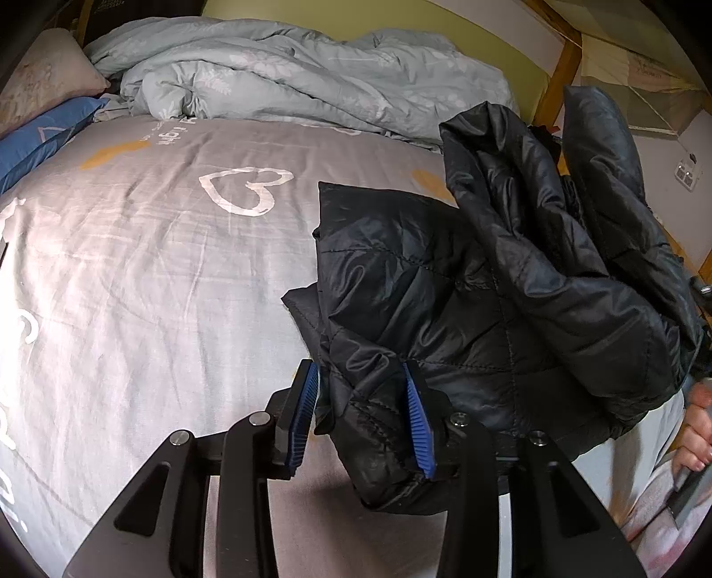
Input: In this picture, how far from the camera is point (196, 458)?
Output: About 5.8 centimetres.
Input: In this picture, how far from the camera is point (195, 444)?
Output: About 6.2 centimetres.
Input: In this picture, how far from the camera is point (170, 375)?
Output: About 12.2 centimetres.
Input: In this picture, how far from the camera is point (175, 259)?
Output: About 17.8 centimetres.
